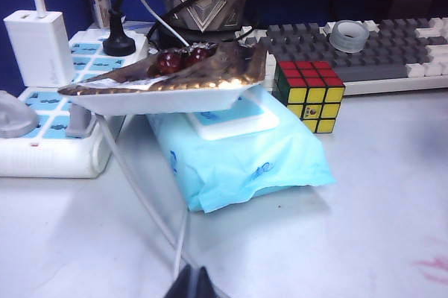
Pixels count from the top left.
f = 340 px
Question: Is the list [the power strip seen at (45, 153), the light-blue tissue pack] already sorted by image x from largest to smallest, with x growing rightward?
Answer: no

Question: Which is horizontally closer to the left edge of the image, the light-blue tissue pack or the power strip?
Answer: the power strip

